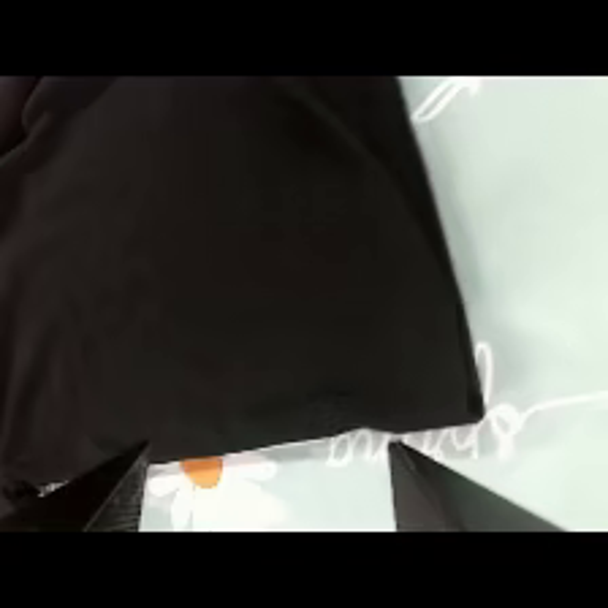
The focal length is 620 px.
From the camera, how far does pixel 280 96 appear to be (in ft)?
0.84

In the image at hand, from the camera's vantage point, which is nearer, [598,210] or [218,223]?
[598,210]

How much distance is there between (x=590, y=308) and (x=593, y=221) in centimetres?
2.8

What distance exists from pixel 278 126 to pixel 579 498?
18.3cm

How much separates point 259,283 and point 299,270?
24 millimetres

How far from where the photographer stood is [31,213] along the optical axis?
0.39 meters

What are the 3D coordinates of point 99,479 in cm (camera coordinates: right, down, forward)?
(-4.2, 3.6, 16.0)

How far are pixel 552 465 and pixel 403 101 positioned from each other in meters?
0.14

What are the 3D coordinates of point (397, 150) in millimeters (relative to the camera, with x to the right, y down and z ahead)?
(50, -70, 232)

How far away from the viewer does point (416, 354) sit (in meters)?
0.24

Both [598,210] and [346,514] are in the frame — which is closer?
[598,210]

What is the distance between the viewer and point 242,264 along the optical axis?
29.1cm

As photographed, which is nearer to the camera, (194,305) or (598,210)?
(598,210)

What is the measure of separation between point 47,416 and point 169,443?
0.11 metres

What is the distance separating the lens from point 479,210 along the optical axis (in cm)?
22.1

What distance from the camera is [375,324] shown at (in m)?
0.25

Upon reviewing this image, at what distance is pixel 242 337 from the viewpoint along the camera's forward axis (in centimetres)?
30.1

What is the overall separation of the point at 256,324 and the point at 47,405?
0.20m

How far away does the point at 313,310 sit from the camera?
271 millimetres

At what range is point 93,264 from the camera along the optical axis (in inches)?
14.39

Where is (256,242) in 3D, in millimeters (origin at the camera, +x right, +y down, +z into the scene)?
(-3, -43, 283)
